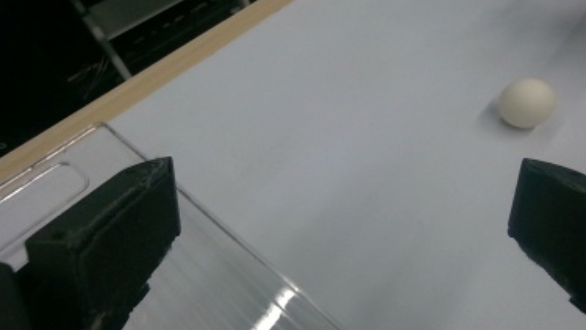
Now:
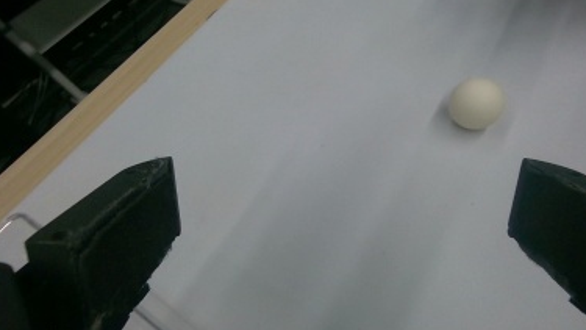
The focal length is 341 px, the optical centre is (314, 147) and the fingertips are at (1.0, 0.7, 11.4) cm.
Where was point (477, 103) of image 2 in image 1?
[527, 103]
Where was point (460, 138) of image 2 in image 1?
[506, 135]
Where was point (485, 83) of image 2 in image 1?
[539, 82]
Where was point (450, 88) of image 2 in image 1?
[502, 87]
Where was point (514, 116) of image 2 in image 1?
[565, 117]
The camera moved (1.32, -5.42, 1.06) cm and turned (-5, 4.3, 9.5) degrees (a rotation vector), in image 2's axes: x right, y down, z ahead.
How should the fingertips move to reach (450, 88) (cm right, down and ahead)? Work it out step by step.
Match in image 1: (502, 87)
Lens distortion: small
Corrected for the turn = (502, 87) rotated by (5, -4.3, -9.5) degrees = (459, 31)
Disparity in y = 31 - 88 = -57 px
Pixels from centre = 31 - 147 = -116 px
Depth = (focal length × move down - pixels from centre × move ahead) / disparity = (341 × (-5.42) - (-116) × 1.06) / (-57) = (-1848.22 - (-122.96)) / (-57) = -1725.26 / (-57) = 30.3 cm
Right of the camera ≈ 12.3 cm
Down from the camera ≈ -5.3 cm
Offset = (right, down, depth) - fingertips = (12.3, -5.3, 30.3) - (1.0, 0.7, 11.4) = (11.3, -6.0, 18.9) cm
Would closing now pinch that exact spot? no
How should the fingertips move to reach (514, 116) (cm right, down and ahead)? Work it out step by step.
Match in image 1: (565, 117)
Lens distortion: small
Corrected for the turn = (565, 117) rotated by (5, -4.3, -9.5) degrees = (521, 51)
Disparity in y = 51 - 116 = -65 px
Pixels from centre = 51 - 147 = -96 px
Depth = (focal length × move down - pixels from centre × move ahead) / disparity = (341 × (-5.42) - (-96) × 1.06) / (-65) = (-1848.22 - (-101.76)) / (-65) = -1746.46 / (-65) = 26.9 cm
Right of the camera ≈ 16.0 cm
Down from the camera ≈ -2.5 cm
Offset = (right, down, depth) - fingertips = (16.0, -2.5, 26.9) - (1.0, 0.7, 11.4) = (15.0, -3.2, 15.5) cm
Would closing now pinch that exact spot? no
